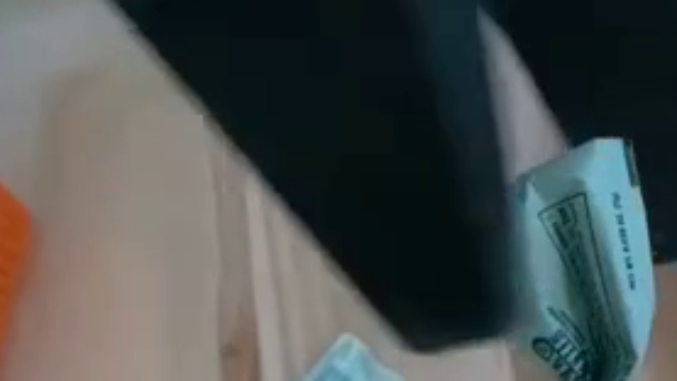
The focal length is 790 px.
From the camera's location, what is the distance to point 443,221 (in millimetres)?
61

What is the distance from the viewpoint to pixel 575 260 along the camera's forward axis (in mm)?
95

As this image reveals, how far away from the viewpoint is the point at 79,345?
0.322 meters

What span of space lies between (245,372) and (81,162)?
12.5 centimetres

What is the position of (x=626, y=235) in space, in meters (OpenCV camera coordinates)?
(0.036, 0.005, 0.096)

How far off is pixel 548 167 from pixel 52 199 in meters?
0.297

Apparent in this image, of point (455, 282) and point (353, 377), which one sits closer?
point (455, 282)

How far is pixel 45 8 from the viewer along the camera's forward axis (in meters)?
0.413

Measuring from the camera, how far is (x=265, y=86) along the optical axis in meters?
0.065

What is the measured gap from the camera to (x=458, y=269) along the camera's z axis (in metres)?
0.062

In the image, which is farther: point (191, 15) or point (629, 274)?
point (629, 274)

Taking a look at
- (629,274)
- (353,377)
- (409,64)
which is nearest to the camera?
(409,64)

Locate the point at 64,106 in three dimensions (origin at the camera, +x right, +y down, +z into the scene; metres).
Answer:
(-0.112, -0.034, 0.380)

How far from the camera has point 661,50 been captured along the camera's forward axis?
10.6cm

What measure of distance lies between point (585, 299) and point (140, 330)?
0.809 feet

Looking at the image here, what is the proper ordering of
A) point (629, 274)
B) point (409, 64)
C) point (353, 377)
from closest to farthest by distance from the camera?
point (409, 64)
point (629, 274)
point (353, 377)

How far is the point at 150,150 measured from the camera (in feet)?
1.157

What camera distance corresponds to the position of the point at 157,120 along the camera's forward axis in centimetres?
35.8

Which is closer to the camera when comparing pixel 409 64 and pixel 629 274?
pixel 409 64

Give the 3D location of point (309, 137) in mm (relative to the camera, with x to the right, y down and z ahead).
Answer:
(-2, -4, 65)

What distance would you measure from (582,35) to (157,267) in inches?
9.51

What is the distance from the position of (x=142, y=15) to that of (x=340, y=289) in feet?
0.756
